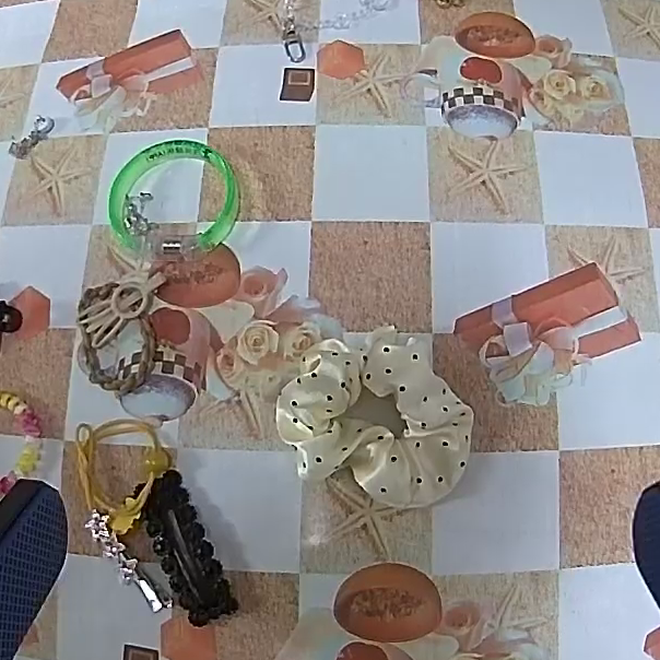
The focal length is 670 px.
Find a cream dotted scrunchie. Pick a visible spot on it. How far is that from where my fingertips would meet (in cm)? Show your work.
Where the fingertips would meet: pixel (353, 482), depth ≈ 12.9 cm
Cream dotted scrunchie: pixel (416, 469), depth ≈ 31.5 cm
Forward = object depth − fingertip depth = 31.5 − 12.9 = 18.6 cm
Right of the fingertips ≈ 3.2 cm
Down from the fingertips ≈ 4.6 cm
Straight-line distance = √(forward² + right² + down²) = √(18.6² + 3.2² + 4.6²) = 19.4 cm
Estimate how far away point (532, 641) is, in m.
0.30
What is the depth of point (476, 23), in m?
0.42
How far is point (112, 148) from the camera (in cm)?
39.9
